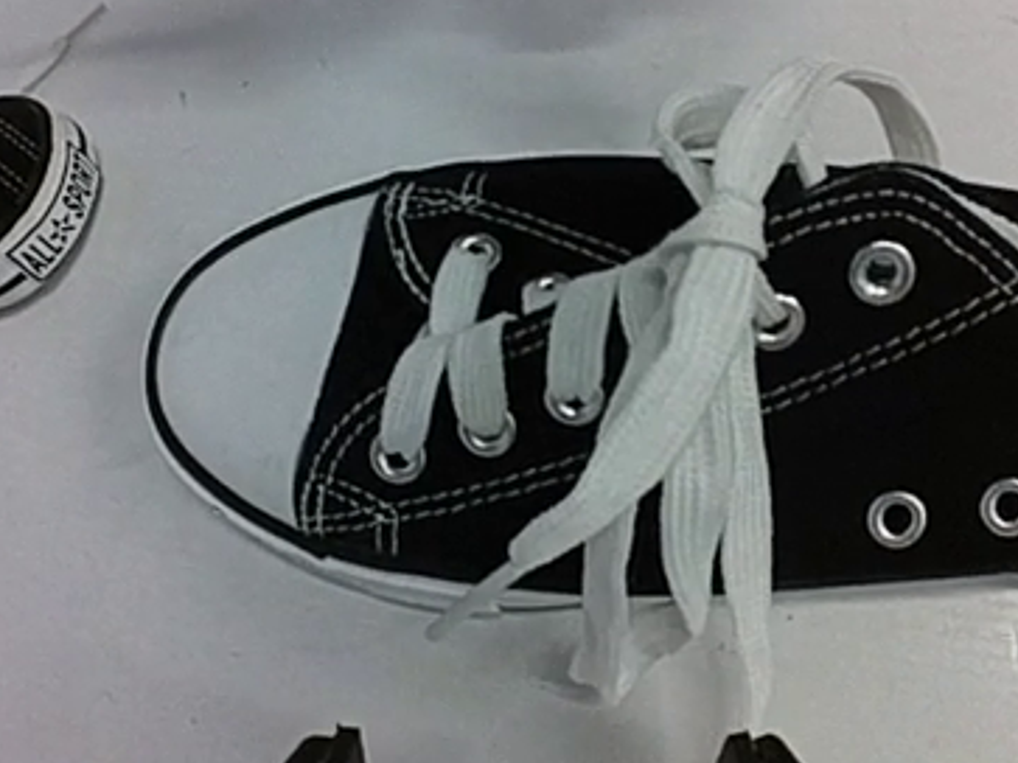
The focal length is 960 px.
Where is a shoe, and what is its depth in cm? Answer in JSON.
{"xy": [447, 377], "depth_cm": 15.7}
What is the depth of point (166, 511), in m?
0.22
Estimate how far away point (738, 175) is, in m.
0.13
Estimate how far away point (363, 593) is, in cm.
19.4
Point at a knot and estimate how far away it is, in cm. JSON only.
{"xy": [727, 223], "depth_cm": 12.9}
